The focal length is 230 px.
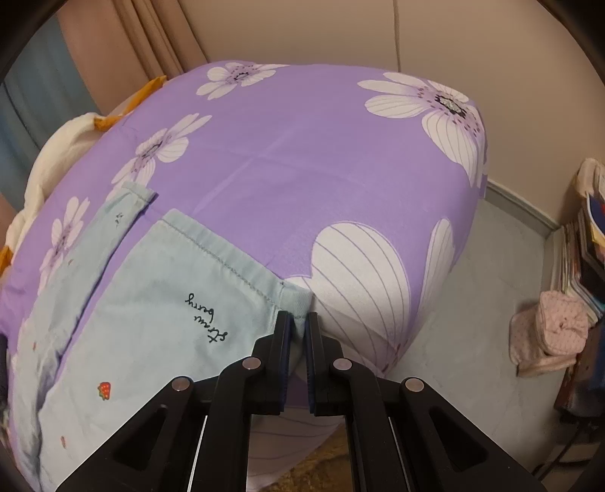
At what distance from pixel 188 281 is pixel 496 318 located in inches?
28.99

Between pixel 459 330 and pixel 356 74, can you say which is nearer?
pixel 356 74

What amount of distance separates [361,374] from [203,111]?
18.93 inches

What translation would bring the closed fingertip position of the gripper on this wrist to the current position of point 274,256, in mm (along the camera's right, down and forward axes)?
(-17, -39, 8)

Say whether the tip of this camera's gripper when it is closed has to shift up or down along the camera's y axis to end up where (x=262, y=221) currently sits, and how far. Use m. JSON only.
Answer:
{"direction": "up", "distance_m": 0.062}

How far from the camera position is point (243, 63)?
0.48m

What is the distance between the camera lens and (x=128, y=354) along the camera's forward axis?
0.12 meters

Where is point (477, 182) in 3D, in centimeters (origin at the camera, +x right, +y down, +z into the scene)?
(19.8, -8.8, 19.7)

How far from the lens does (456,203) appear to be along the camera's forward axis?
0.15 meters

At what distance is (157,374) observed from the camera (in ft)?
0.35

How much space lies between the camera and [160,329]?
124mm

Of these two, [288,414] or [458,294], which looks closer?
[288,414]

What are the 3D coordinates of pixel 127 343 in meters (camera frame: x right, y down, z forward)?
(-0.121, 0.058, 0.122)

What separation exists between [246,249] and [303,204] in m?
0.05

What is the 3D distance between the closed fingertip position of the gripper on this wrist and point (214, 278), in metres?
0.06

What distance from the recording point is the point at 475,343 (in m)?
0.47

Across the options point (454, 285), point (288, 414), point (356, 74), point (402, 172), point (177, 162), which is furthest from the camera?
point (454, 285)

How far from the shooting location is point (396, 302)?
0.12 meters

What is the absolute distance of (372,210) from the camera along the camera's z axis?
0.464ft

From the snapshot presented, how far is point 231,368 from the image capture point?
0.242ft

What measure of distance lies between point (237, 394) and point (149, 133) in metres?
0.58

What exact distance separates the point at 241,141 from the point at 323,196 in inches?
5.45

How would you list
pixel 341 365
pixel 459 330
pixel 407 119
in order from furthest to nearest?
pixel 459 330
pixel 407 119
pixel 341 365

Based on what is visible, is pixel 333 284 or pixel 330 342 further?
pixel 333 284

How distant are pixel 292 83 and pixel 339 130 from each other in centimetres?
22.3

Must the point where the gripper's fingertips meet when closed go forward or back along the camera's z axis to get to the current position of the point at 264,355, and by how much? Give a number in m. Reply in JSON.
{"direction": "back", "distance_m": 0.043}

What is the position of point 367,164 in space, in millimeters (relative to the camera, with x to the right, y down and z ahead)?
(50, -72, 162)
